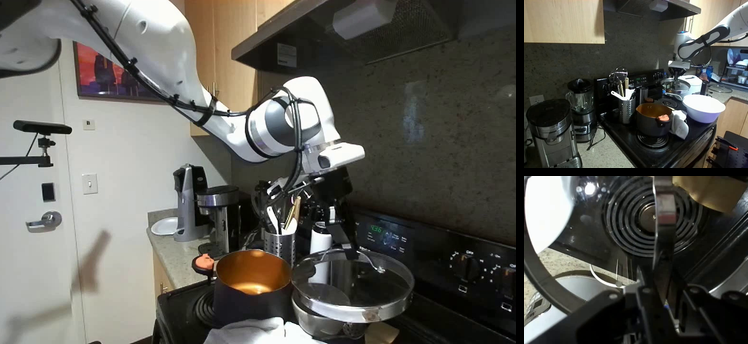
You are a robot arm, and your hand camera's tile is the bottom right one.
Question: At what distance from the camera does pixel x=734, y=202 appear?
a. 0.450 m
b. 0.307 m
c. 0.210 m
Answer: a. 0.450 m

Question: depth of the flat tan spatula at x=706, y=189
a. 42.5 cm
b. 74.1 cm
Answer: a. 42.5 cm

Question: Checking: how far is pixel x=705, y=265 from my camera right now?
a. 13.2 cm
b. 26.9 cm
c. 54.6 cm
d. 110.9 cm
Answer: c. 54.6 cm

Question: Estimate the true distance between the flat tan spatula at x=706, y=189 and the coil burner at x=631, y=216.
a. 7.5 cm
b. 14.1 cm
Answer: b. 14.1 cm

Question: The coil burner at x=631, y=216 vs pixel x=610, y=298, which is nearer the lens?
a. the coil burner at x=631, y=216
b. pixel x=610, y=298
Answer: b. pixel x=610, y=298

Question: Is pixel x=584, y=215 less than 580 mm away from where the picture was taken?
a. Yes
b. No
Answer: a. Yes

